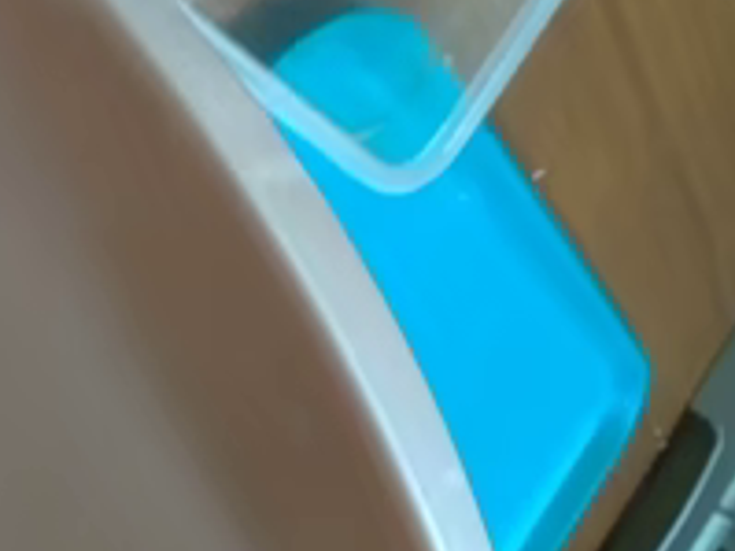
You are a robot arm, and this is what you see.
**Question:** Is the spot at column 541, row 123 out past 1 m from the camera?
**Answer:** no

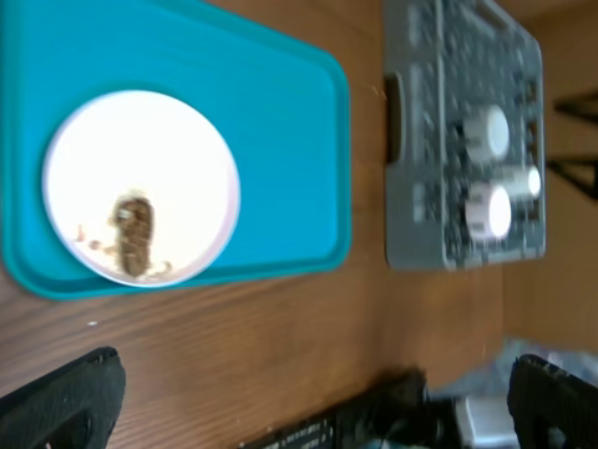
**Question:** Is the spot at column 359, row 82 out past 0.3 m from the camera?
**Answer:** yes

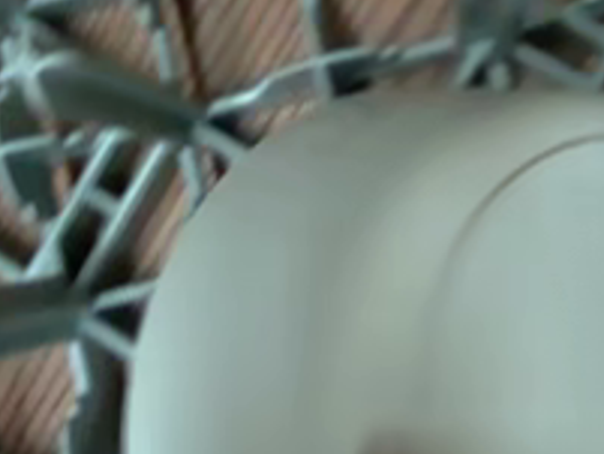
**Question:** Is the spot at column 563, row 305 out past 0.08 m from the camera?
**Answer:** yes

